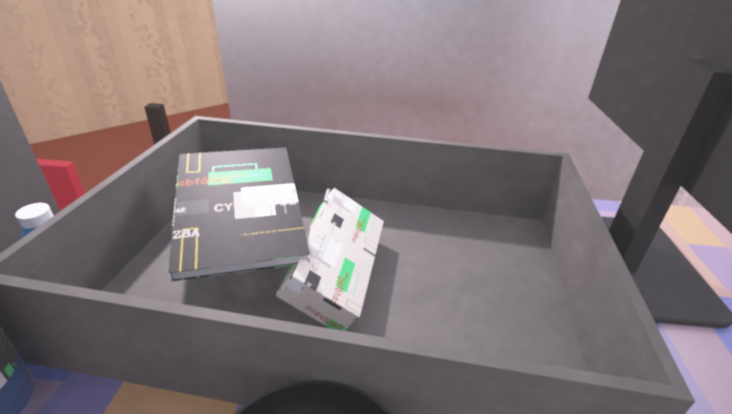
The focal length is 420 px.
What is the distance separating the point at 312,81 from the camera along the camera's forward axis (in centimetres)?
103.6

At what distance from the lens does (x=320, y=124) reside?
1098mm

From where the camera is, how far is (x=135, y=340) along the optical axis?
37.8 centimetres

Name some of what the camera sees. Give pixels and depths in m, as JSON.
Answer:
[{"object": "monitor", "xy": [673, 143], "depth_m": 0.475}, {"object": "box", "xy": [335, 263], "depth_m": 0.489}, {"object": "book", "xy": [235, 214], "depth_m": 0.491}]

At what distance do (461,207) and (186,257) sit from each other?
435 millimetres

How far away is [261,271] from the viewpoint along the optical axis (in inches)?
22.06

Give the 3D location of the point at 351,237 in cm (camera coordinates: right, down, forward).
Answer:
(-1.8, 4.0, 53.8)

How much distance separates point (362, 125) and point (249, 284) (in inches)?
25.46

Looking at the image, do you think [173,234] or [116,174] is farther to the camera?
[116,174]

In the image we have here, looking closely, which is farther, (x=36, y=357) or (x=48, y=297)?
(x=36, y=357)

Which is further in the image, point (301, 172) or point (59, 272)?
point (301, 172)

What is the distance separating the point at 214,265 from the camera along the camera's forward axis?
432 millimetres

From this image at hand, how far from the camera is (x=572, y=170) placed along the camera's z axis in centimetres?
57.8

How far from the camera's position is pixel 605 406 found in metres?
0.313

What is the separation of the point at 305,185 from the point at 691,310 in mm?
575

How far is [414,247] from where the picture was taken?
611mm

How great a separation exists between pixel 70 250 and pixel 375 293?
35.5 centimetres

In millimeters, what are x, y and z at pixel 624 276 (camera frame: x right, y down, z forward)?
(248, 67, 400)
